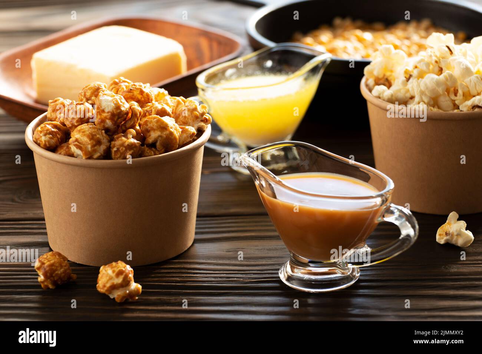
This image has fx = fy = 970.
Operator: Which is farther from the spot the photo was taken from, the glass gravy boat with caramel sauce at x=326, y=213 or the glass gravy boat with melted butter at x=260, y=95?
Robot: the glass gravy boat with melted butter
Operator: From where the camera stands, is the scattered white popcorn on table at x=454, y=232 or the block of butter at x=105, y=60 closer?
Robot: the scattered white popcorn on table
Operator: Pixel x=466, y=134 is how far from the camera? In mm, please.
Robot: ~605 millimeters
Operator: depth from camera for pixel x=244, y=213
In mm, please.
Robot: ~638 millimeters
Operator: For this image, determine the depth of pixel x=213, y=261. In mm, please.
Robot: ~581 millimeters
